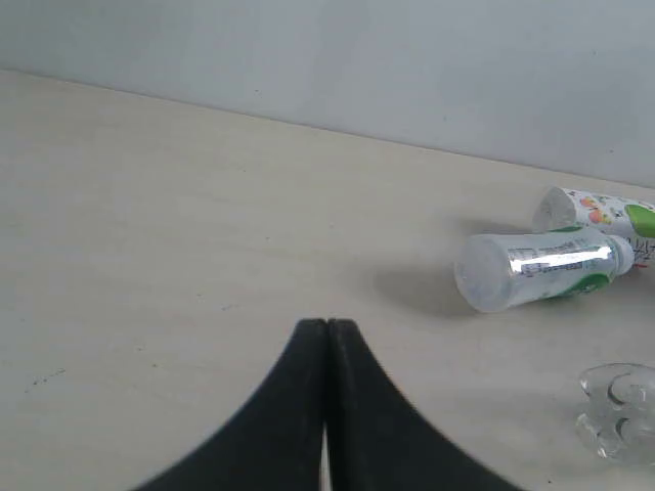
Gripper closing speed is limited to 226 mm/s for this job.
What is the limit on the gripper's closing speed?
226 mm/s
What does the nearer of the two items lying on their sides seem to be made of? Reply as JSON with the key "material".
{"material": "plastic"}
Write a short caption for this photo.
Two labelled bottles lie on their sides near a clear, see-through object, with a dark gripper in the foreground.
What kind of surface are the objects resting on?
They are resting on a flat, light beige tabletop with a few small dark marks.
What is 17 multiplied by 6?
17 multiplied by 6 is 102.
Would you say the green-white label bottle at (x=542, y=268) is less than 20 in from the gripper's fingertips? Write 1 for yes and 0 for no.
1
